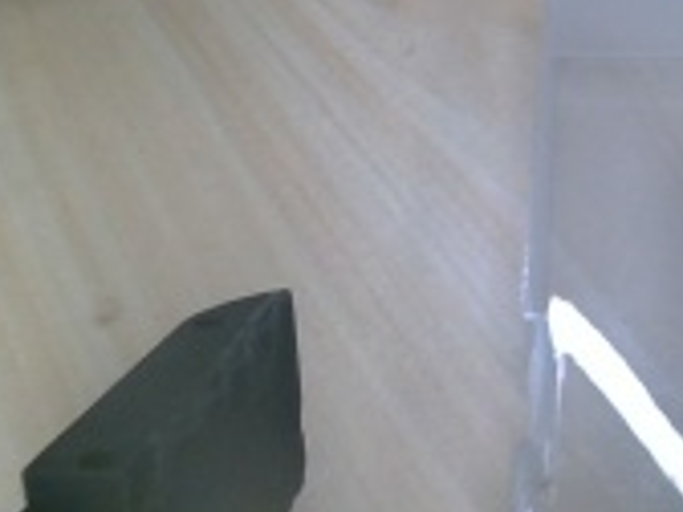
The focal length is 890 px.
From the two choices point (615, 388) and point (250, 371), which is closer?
point (250, 371)

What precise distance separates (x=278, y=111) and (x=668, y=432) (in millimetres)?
110

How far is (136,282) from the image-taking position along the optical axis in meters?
0.19

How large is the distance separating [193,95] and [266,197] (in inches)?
1.38

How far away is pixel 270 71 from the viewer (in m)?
0.21

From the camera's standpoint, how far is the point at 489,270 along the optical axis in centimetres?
17.1

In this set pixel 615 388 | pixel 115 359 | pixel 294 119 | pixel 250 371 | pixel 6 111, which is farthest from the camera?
pixel 6 111

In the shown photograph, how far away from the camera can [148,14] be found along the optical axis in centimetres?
22.9

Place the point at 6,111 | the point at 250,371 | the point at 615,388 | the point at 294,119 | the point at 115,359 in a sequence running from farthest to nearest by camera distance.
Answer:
the point at 6,111 → the point at 294,119 → the point at 115,359 → the point at 615,388 → the point at 250,371

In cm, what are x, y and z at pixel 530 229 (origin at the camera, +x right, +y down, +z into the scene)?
(3.8, -0.5, 17.3)

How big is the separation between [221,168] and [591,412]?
0.10m

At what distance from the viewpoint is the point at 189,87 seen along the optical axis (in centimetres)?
21.4

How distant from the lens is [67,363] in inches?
7.26

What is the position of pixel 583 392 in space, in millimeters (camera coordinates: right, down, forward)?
(43, 25, 154)

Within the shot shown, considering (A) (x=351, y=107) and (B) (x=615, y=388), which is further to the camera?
(A) (x=351, y=107)

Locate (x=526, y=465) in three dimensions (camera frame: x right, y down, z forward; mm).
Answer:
(32, 36, 150)

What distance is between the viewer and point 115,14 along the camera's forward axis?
0.23m

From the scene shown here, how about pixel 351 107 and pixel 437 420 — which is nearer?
pixel 437 420

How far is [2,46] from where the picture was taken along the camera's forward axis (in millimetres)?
234

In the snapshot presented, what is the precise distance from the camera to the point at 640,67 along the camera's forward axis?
0.19 m

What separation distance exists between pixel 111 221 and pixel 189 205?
0.02m

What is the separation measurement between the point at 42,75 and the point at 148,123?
3.3 cm
